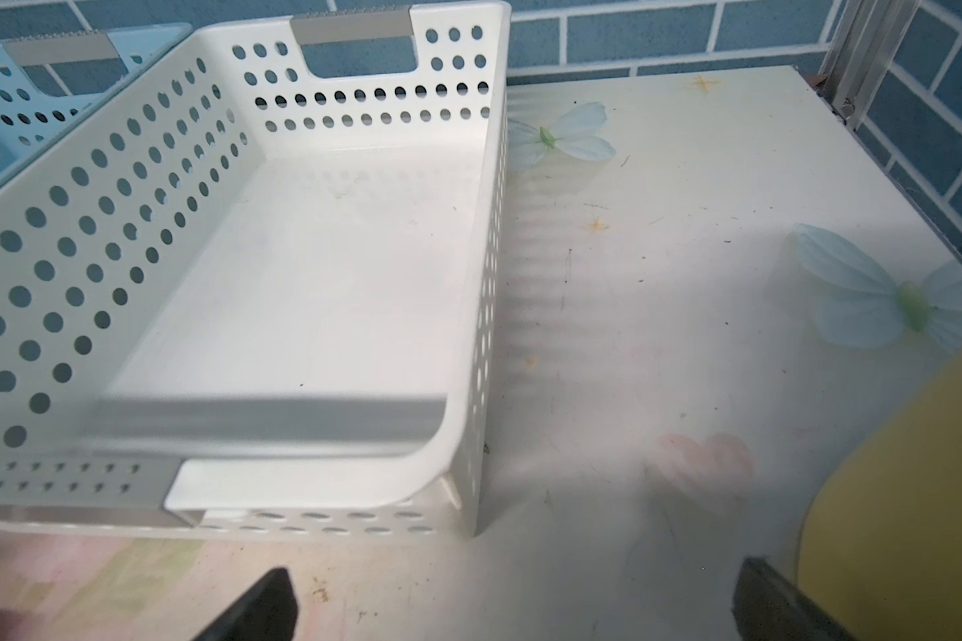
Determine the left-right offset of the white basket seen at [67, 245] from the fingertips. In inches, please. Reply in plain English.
Roughly 8.2 inches left.
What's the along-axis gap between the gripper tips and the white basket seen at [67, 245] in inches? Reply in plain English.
Estimated 5.5 inches.
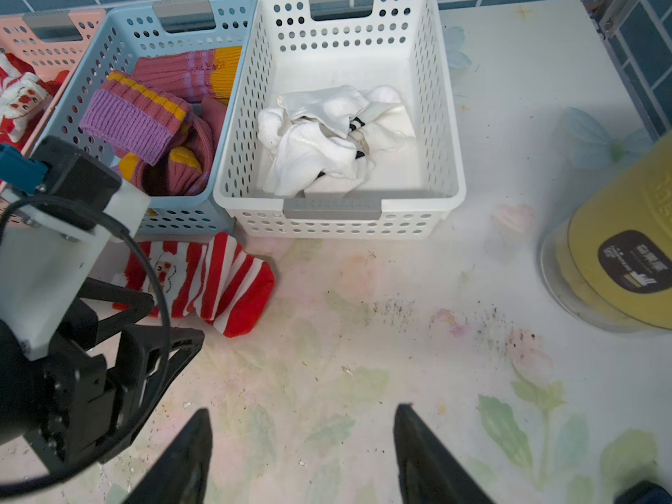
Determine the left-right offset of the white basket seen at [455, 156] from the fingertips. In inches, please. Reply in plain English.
Roughly 5.2 inches right.
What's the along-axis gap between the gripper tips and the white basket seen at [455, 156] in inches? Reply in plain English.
Estimated 7.6 inches.
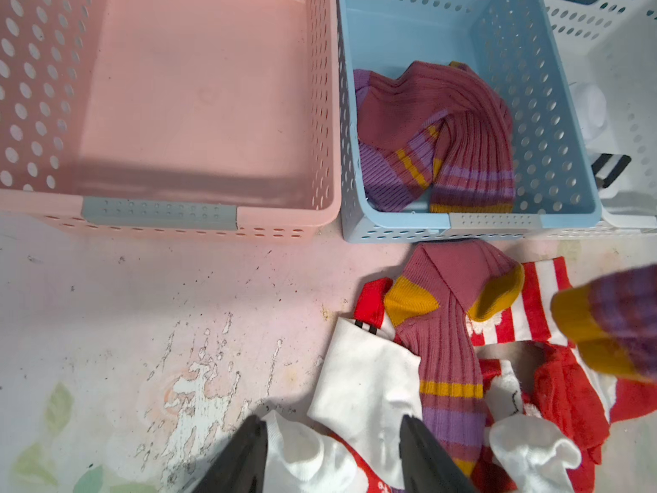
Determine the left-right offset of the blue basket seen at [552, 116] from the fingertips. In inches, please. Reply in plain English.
Roughly 8.1 inches right.
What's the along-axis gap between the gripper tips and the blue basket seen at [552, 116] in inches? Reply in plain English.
Estimated 9.1 inches.
